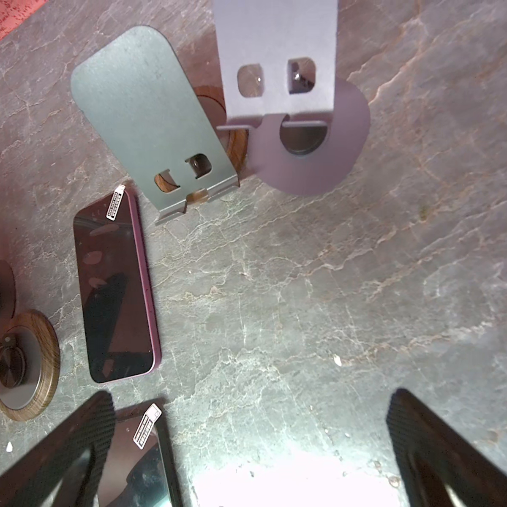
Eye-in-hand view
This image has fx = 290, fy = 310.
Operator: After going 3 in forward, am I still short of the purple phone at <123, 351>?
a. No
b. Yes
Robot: b. Yes
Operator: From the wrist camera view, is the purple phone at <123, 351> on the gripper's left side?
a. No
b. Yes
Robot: b. Yes
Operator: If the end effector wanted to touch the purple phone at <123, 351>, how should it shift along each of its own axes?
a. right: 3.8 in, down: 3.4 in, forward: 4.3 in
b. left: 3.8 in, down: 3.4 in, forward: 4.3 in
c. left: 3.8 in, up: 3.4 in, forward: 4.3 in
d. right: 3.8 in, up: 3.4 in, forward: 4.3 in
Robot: b. left: 3.8 in, down: 3.4 in, forward: 4.3 in
